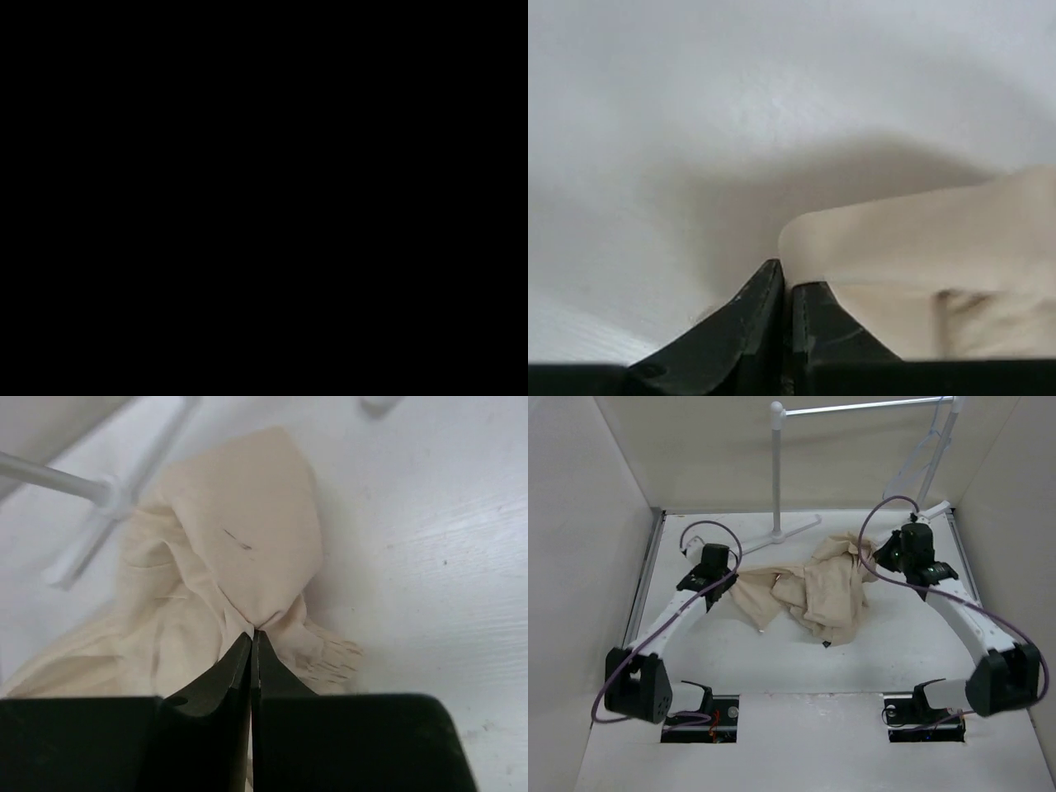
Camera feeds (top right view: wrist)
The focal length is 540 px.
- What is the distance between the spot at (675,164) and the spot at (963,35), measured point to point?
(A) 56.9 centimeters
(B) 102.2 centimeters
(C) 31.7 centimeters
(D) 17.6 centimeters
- (D) 17.6 centimeters
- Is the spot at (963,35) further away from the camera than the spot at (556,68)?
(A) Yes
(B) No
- (A) Yes
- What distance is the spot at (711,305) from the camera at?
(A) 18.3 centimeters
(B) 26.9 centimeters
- (B) 26.9 centimeters
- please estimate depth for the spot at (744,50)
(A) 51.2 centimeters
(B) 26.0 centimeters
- (B) 26.0 centimeters
